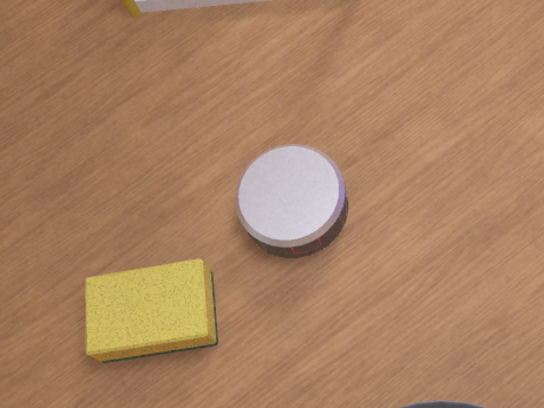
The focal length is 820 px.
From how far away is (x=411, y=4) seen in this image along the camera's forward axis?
69.9 cm

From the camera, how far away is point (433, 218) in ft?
2.04

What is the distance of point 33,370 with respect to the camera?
0.64 metres

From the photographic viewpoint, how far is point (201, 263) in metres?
0.61

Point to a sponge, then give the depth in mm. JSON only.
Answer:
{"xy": [150, 311], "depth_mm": 603}

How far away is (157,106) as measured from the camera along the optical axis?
0.71m

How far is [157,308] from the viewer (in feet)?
1.98

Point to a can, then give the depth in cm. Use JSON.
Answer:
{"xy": [292, 201], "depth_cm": 61.2}
